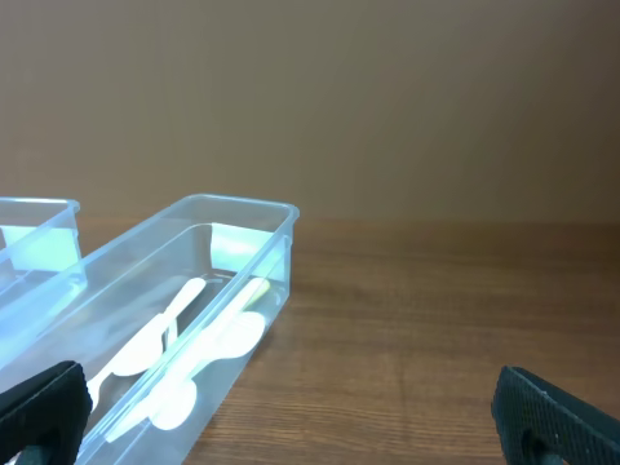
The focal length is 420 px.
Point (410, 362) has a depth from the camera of 360 mm.
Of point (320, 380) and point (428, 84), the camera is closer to point (320, 380).
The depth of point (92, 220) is 616 mm.
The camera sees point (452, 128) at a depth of 565 mm.
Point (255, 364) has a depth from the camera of 353 mm.
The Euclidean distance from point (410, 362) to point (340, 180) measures 307 mm.
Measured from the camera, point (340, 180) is 602 mm away.
